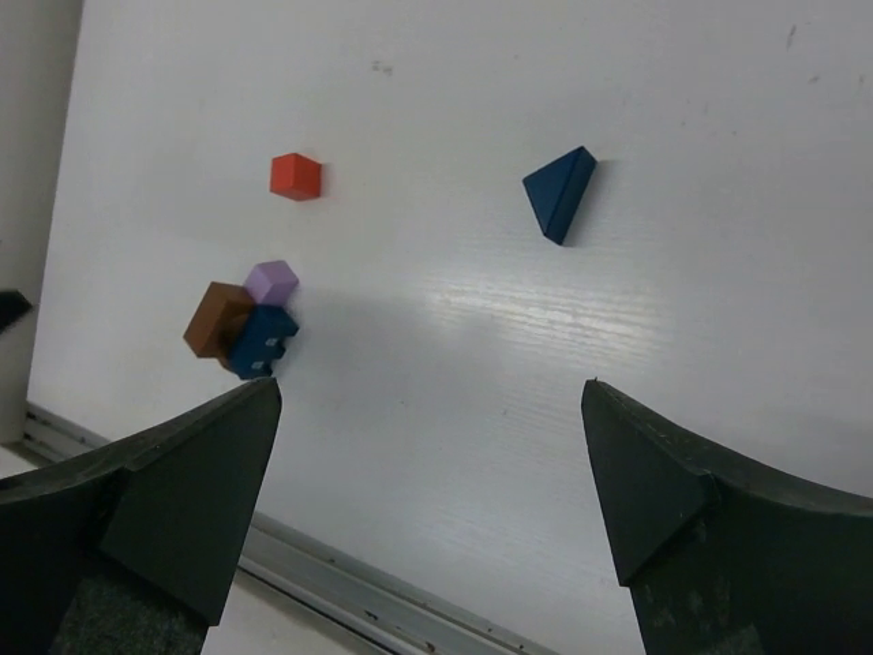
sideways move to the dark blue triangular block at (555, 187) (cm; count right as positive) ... 7
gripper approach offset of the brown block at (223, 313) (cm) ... 20
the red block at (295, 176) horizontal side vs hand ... left
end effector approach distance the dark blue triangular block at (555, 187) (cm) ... 18
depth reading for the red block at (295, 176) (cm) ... 43
